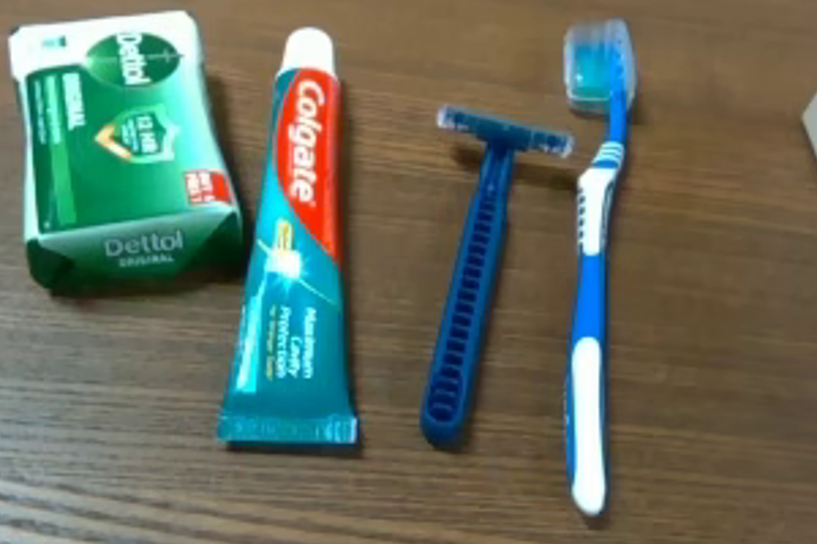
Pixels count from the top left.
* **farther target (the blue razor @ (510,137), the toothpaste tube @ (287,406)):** The blue razor
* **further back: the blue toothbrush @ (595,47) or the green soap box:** The blue toothbrush
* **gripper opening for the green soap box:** 5.2 cm
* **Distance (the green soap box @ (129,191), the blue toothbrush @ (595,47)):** 17.8 cm
